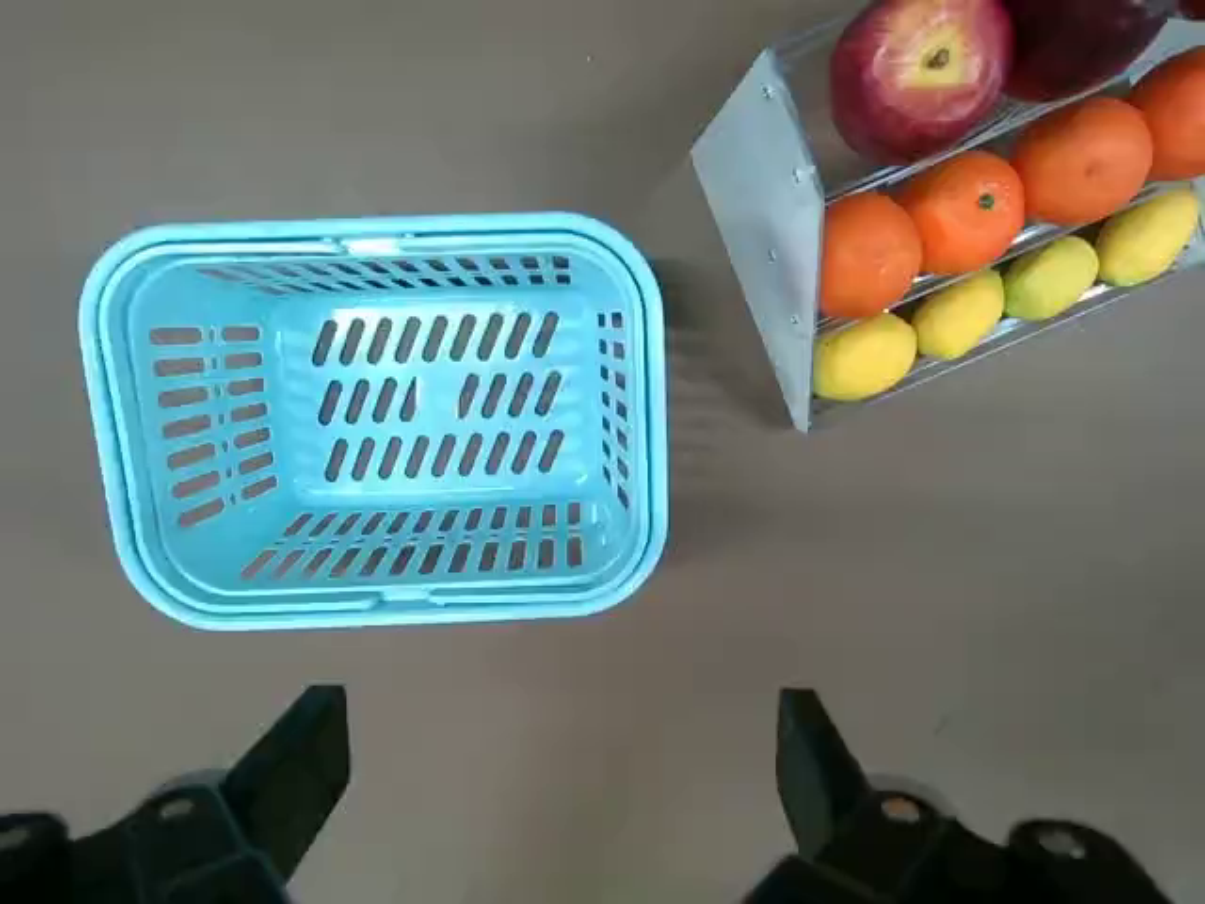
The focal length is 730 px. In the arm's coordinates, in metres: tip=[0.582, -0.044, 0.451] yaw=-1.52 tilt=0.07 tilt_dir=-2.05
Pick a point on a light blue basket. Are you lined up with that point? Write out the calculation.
Light blue basket: at (658, 413)
Going straight down, the gripper lands at: (572, 436)
Gap right in the image ≈ 0.050 m
Gap up in the image ≈ 0.036 m
Image right, in the arm's axes = (cos(yaw), sin(yaw)) = (cos(-1.52), sin(-1.52)) = (0.051, -0.999)
Image up, in the arm's axes = (-sin(yaw), cos(yaw)) = (0.999, 0.051)
Move = gap right · image right + gap up · image up = 0.050 · (0.051, -0.999) + 0.036 · (0.999, 0.051) = (0.039, -0.048) m
Target = tip + move = (0.582, -0.044) + (0.039, -0.048) = (0.621, -0.092) m
Length of the move = √(0.039² + (-0.048)²) = 0.062 m
Lined up (within 0.02 m)? 0.062 ≥ 0.02, so no
